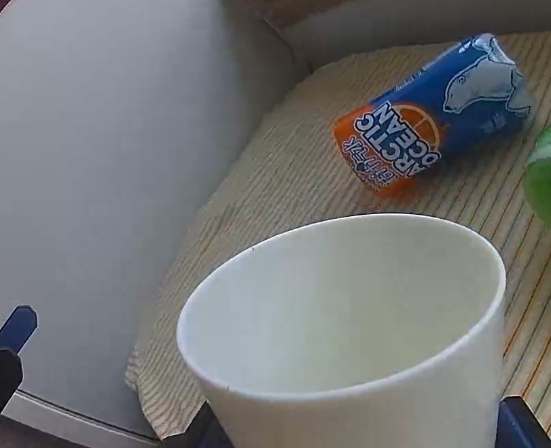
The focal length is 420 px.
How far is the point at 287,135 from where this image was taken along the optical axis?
18.07 inches

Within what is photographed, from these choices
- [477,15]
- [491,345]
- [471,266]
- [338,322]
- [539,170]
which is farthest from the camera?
[477,15]

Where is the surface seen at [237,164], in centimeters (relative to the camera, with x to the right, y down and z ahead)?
(-4.9, -7.5, 52.1)

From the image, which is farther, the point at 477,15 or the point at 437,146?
the point at 477,15

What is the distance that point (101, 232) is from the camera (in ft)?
1.645

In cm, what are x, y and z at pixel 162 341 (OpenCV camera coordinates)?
(-11.8, 11.3, 40.1)

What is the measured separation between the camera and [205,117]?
0.558 meters

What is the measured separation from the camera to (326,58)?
0.577 m

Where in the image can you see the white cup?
(361, 376)

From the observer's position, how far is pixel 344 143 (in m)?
0.255

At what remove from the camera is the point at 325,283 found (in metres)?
0.119

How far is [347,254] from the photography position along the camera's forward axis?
118 mm

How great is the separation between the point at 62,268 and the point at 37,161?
13.4 cm

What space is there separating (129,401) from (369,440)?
0.570 metres

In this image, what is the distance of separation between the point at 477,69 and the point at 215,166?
419 millimetres

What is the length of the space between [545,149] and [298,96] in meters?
0.407

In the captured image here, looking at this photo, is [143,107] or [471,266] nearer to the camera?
[471,266]

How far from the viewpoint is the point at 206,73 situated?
548 millimetres
